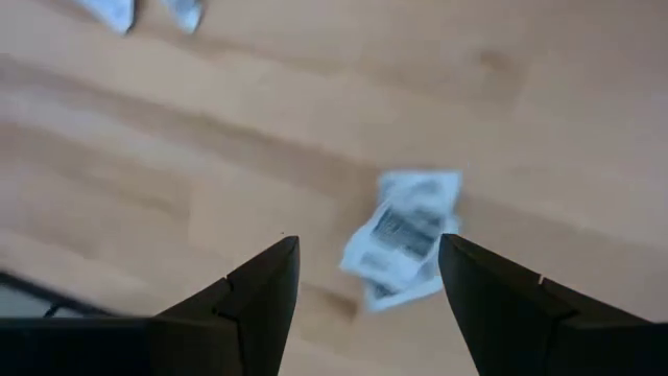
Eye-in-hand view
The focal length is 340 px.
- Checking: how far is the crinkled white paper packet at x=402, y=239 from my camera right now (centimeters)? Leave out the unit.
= 19.6
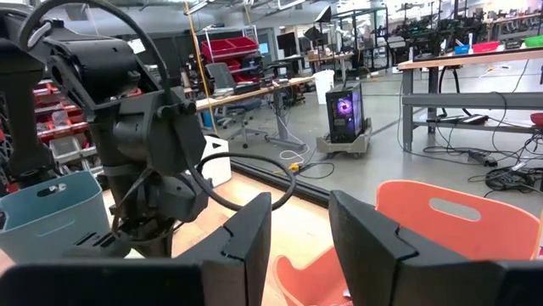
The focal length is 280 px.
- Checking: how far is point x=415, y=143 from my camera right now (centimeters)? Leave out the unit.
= 309.6
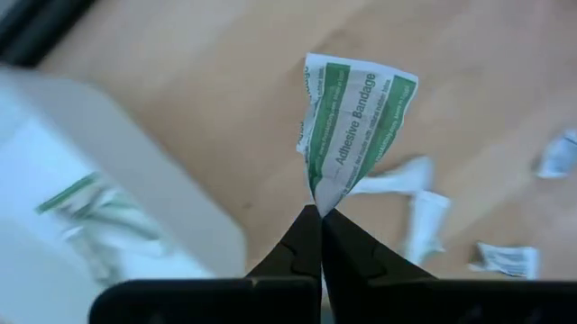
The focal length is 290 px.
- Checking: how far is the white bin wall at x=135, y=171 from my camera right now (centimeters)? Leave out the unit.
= 16.5
